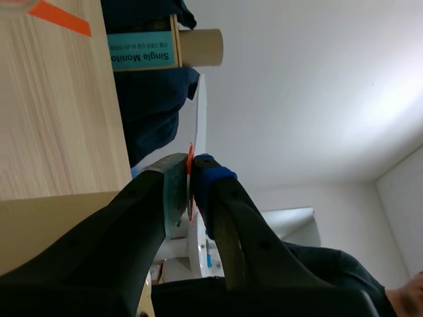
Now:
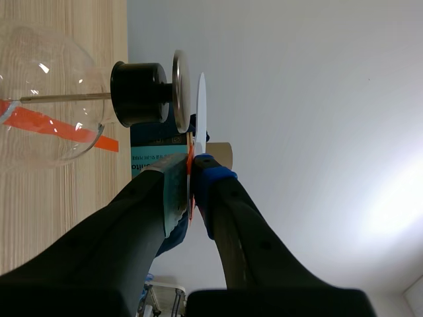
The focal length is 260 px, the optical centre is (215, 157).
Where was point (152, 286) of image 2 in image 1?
hidden
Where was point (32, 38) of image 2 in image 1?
out of view
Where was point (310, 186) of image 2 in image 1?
[302, 84]
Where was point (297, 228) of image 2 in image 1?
[286, 127]
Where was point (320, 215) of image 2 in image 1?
[309, 114]
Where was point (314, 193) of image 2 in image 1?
[306, 91]
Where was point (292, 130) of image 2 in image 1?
[289, 18]
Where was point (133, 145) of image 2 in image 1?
[109, 32]
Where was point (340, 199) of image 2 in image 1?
[331, 97]
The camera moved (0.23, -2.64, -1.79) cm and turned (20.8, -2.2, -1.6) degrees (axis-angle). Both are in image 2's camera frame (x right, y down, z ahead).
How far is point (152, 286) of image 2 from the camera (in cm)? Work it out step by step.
Same point in image 1: hidden, so can't triangulate
Depth ≈ 198.3 cm
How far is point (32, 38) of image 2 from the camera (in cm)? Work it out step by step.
Same point in image 1: out of view, so can't triangulate
Depth ≈ 14.8 cm
